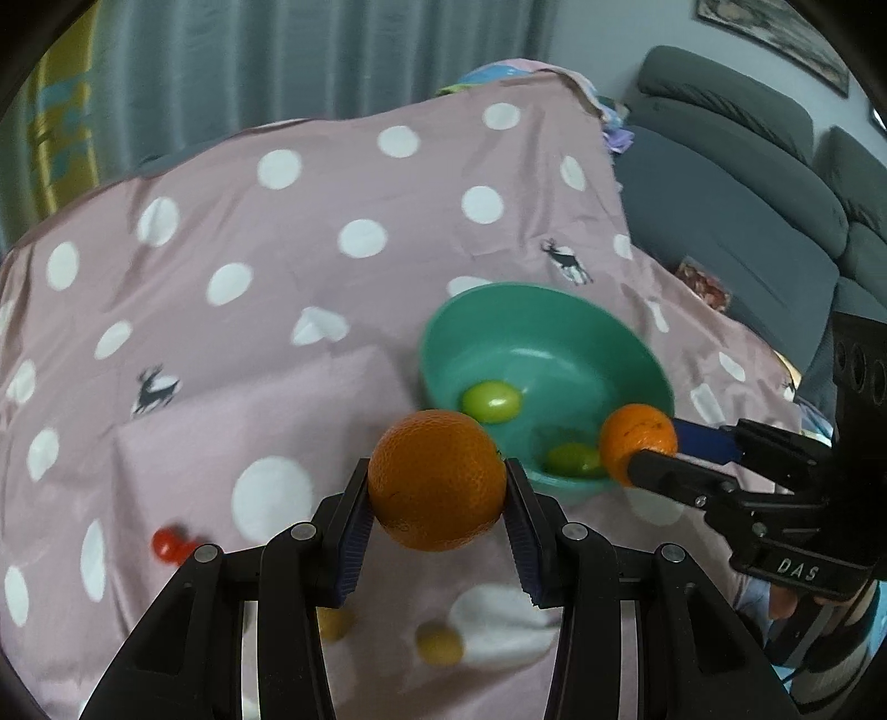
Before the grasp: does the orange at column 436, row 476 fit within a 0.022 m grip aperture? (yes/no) no
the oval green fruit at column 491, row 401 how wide approximately 0.035 m
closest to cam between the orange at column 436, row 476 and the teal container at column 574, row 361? the orange
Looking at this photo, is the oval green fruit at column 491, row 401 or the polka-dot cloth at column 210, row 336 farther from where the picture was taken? the polka-dot cloth
